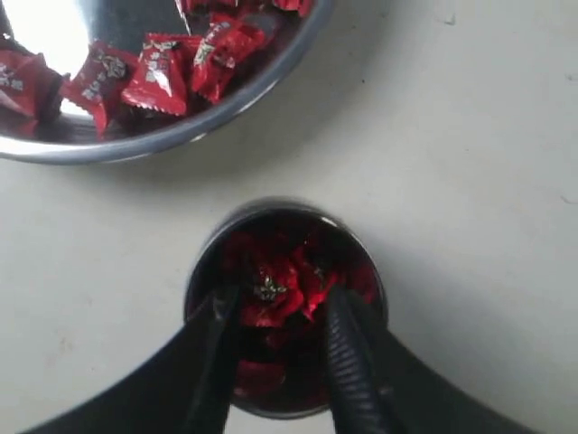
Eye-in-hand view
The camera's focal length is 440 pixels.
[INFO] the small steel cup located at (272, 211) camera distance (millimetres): 149
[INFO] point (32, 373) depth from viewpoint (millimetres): 213
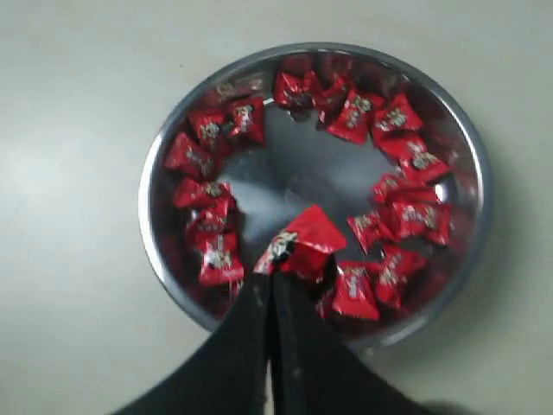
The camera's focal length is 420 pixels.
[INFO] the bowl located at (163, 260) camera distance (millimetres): 281
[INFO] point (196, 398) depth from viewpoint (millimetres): 62
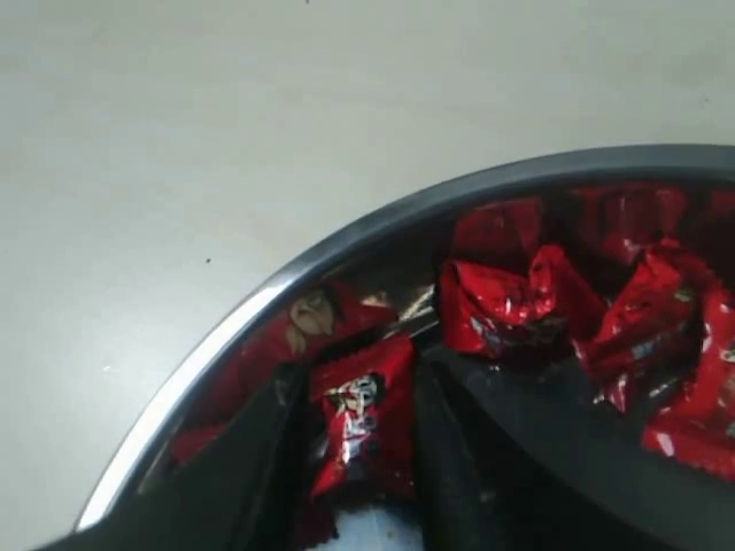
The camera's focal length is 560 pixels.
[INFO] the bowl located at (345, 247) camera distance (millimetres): 137
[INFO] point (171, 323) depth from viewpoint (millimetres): 194
